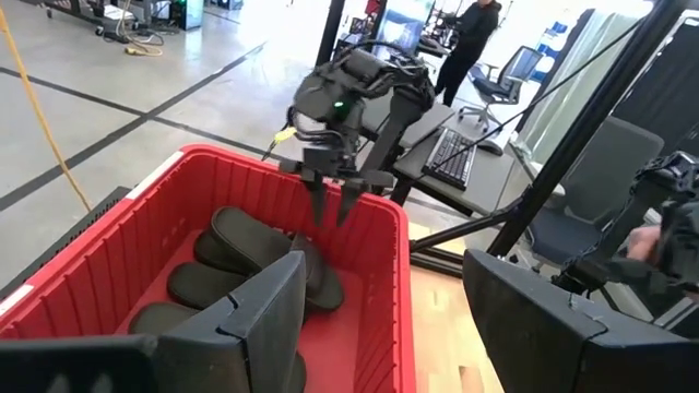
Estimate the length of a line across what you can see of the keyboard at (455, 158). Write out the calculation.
True size ≈ 15.1 cm
Edges: (433, 149), (471, 166)
Apparent size = √((471 - 433)² + (166 - 149)²) = 42 px
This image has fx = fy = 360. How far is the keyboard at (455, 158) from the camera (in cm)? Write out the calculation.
Depth = focal length · true size / apparent size = 360 · 15.1 / 42 = 129.4 cm
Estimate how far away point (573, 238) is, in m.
1.932
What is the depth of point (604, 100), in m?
0.641
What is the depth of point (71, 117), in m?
2.472
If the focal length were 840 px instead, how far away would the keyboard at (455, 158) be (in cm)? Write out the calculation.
Depth = focal length · true size / apparent size = 840 · 15.1 / 42 = 302.0 cm
